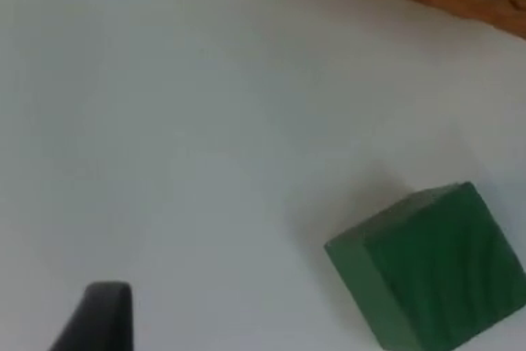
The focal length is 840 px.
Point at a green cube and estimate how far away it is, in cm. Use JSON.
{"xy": [430, 273], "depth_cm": 30.3}
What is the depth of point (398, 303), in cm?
30.1
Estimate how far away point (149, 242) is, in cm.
34.6
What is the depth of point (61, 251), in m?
0.341
